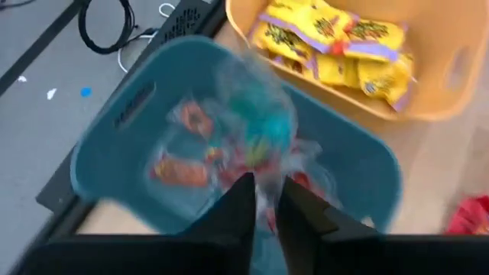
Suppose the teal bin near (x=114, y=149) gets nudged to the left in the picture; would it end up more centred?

no

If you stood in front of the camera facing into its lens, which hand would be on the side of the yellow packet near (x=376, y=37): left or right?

left

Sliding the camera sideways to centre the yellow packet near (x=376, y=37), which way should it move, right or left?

right

